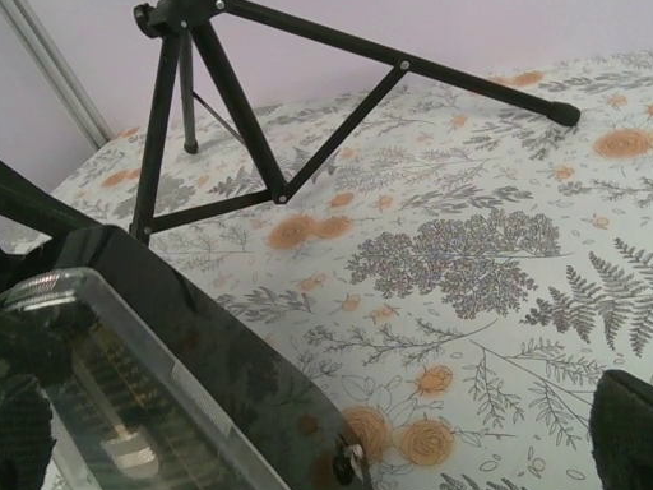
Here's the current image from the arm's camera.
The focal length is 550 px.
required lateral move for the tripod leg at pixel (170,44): left
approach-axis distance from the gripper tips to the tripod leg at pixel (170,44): 32.8 centimeters
